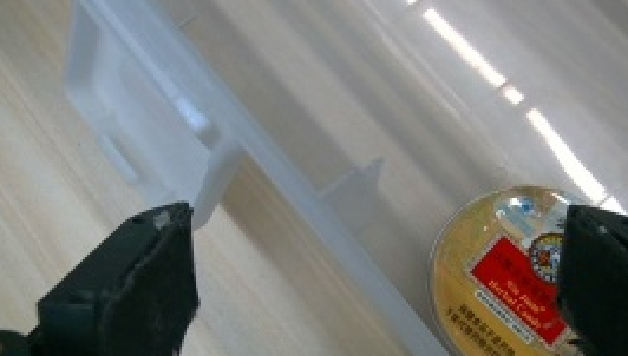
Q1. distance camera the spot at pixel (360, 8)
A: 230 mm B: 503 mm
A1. A

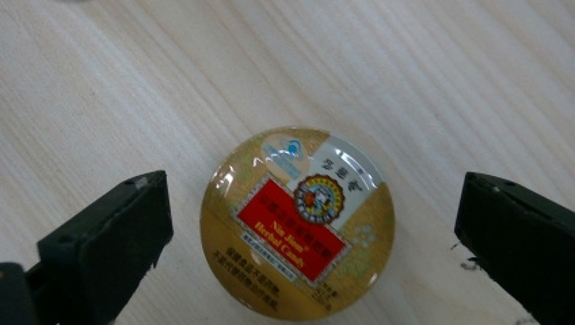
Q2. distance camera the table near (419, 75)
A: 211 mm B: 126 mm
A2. B

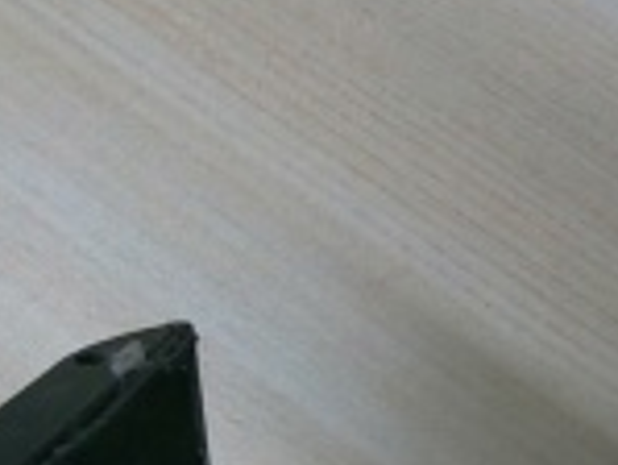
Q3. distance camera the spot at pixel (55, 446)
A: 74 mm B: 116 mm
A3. A

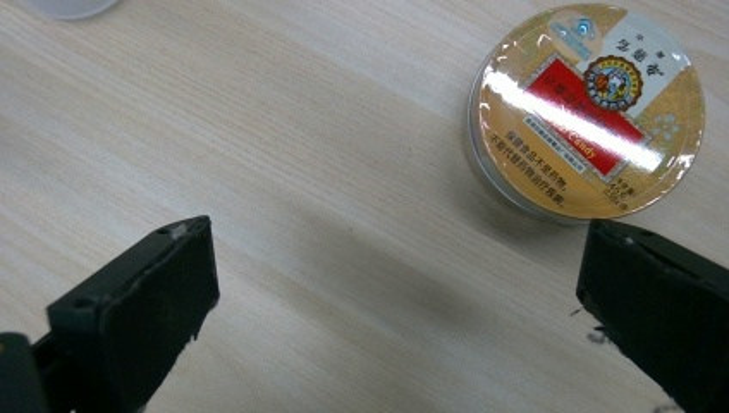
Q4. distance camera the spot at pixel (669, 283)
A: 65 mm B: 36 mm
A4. A

